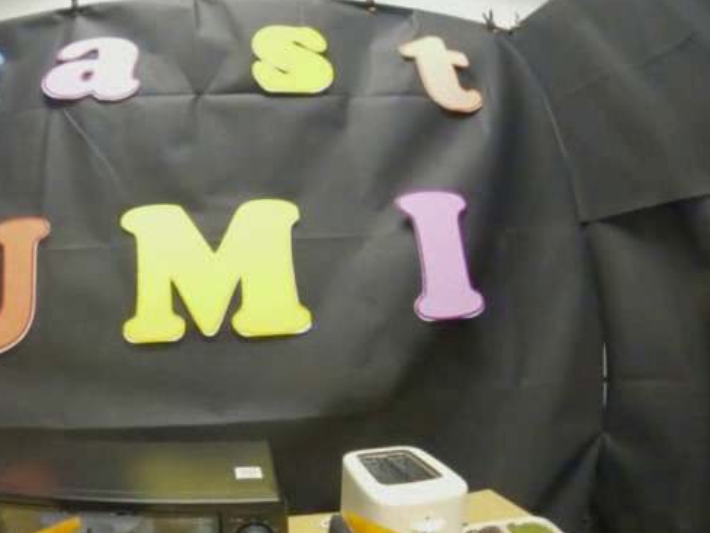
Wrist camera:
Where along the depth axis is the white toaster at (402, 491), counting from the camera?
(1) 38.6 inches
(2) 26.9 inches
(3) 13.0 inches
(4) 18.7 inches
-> (4) 18.7 inches
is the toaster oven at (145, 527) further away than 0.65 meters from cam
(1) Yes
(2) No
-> (2) No
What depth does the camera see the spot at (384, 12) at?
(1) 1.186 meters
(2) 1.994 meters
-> (1) 1.186 meters
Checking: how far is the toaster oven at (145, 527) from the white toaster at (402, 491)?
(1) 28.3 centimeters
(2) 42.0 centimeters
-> (1) 28.3 centimeters
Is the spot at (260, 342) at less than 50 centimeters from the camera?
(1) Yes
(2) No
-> (2) No
